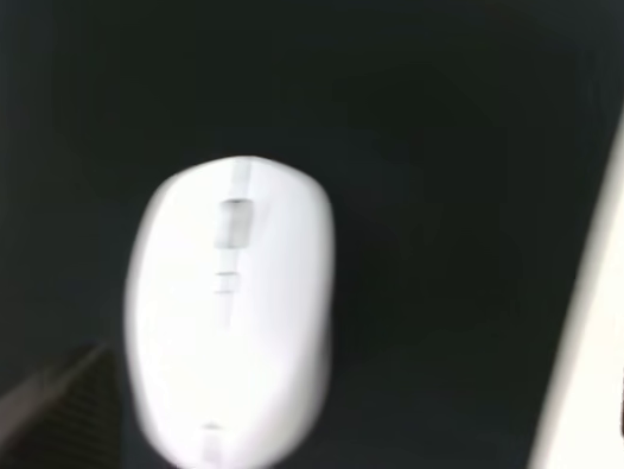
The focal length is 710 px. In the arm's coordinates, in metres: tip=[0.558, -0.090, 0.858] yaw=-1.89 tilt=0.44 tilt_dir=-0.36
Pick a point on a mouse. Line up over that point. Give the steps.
Mouse: at (227, 299)
Where the gripper would land: (351, 294)
Error right in the picture ≈ -0.039 m
Error up in the picture ≈ 0.001 m
Picture right, in the arm's axes = (cos(yaw), sin(yaw)) = (cos(-1.89), sin(-1.89)) = (-0.314, -0.949)
Picture up, in the arm's axes = (-sin(yaw), cos(yaw)) = (0.949, -0.314)
Move = error right × picture right + error up × picture up = -0.039 × (-0.314, -0.949) + 0.001 × (0.949, -0.314) = (0.013, 0.037) m
Target = tip + move = (0.558, -0.090) + (0.013, 0.037) = (0.571, -0.053) m
Length of the move = √(0.013² + 0.037²) = 0.039 m
Lined up already (within 0.02 m)? 0.039 ≥ 0.02, so no
